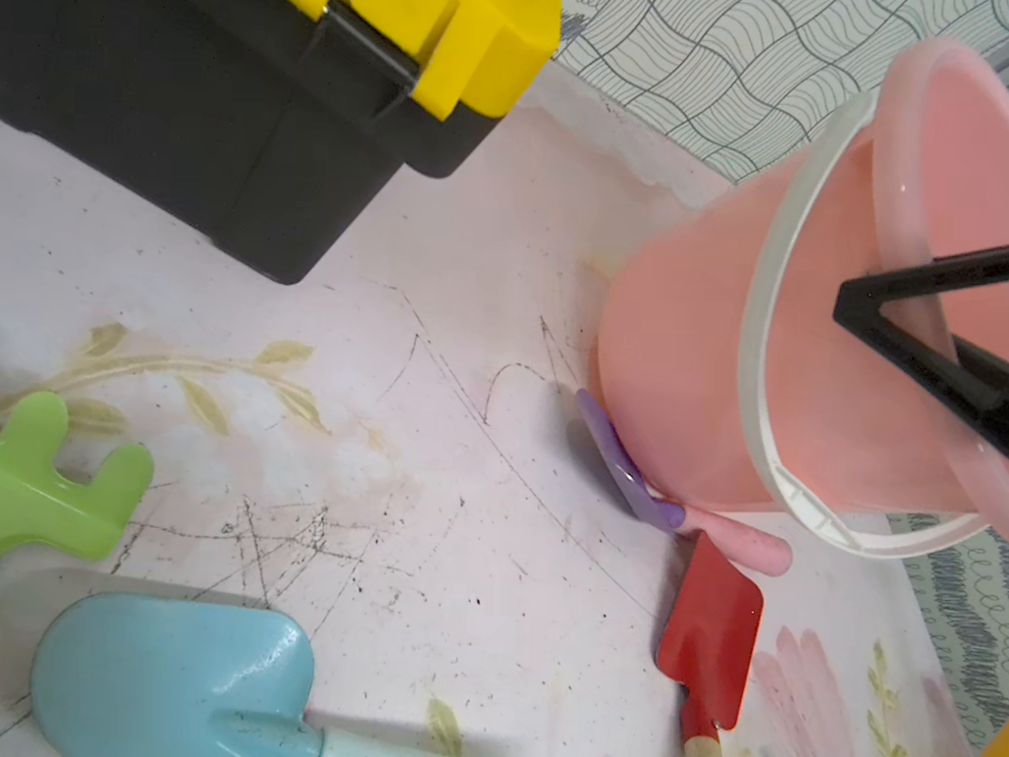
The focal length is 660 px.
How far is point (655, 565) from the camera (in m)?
0.389
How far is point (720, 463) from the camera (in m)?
0.333
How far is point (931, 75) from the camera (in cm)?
26.8
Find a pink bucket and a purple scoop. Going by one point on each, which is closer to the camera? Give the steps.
Pink bucket: at (843, 399), depth ≈ 27.6 cm
Purple scoop: at (653, 510), depth ≈ 37.3 cm
Compare the depths: 27.6 < 37.3
Answer: pink bucket
